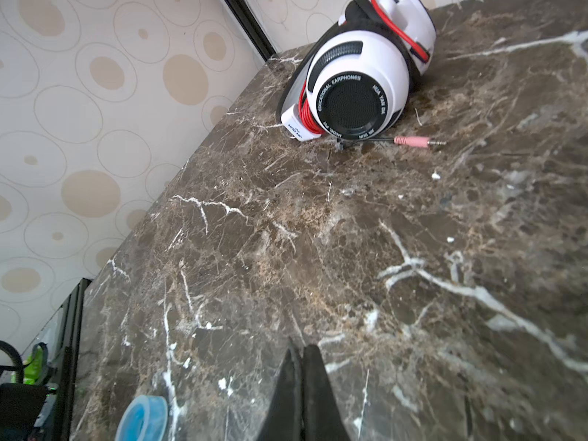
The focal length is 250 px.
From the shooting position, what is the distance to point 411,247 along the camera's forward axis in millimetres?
184

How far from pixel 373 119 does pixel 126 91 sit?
0.590 meters

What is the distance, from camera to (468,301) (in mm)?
147

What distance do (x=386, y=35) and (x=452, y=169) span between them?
11.7 centimetres

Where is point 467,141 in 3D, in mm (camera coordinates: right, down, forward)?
(145, -62, 199)

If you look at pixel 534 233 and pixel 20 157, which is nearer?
pixel 534 233

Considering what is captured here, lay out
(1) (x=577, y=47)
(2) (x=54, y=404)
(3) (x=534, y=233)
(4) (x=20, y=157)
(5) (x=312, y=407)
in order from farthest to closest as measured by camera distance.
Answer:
(4) (x=20, y=157) > (2) (x=54, y=404) > (1) (x=577, y=47) > (3) (x=534, y=233) > (5) (x=312, y=407)

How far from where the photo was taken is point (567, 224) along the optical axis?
0.137m

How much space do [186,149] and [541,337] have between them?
724 millimetres

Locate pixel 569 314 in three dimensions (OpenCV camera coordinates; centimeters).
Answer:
(13.9, 4.4, 12.0)

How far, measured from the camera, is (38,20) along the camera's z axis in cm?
46.6

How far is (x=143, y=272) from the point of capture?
1.454 feet

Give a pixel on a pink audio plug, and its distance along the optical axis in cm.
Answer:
(419, 142), 22.0 cm

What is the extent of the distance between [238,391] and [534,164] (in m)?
0.276

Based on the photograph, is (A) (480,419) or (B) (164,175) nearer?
(A) (480,419)

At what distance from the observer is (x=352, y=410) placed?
0.513 ft

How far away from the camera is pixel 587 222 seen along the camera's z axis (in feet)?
0.433

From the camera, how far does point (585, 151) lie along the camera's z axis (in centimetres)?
14.8
